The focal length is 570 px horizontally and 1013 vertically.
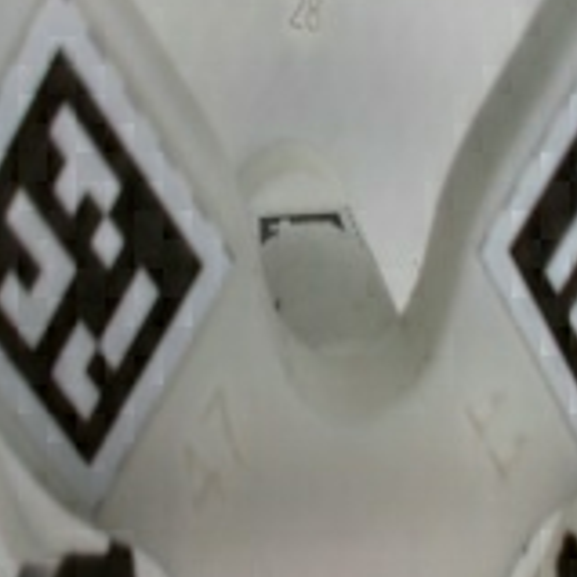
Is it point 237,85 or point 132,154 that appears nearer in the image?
point 132,154

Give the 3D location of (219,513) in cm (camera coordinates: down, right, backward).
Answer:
(1.6, -0.9, -7.3)

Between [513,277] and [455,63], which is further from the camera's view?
[455,63]

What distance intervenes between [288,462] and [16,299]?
0.033 metres

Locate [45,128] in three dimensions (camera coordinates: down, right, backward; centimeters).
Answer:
(-1.0, -2.6, -6.3)

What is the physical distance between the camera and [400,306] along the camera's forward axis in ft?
0.605

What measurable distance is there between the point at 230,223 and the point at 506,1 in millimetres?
133

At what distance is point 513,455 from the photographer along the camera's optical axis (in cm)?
7.4

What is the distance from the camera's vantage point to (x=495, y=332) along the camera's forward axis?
0.233 feet

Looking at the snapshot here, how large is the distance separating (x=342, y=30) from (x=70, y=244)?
117mm

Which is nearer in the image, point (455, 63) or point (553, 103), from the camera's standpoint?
point (553, 103)

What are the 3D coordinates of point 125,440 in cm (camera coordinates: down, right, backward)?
(1.0, -2.0, -7.0)

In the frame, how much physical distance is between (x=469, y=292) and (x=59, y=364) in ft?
0.161

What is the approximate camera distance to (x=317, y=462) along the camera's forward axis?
0.239 ft

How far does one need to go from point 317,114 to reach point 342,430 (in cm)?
10.7

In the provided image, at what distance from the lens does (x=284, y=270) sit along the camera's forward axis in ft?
0.388

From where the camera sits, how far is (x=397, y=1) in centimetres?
16.8

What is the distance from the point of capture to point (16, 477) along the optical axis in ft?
0.594

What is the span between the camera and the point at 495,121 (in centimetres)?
6.7

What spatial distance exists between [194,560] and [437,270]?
0.121ft

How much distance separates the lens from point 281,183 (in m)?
0.163
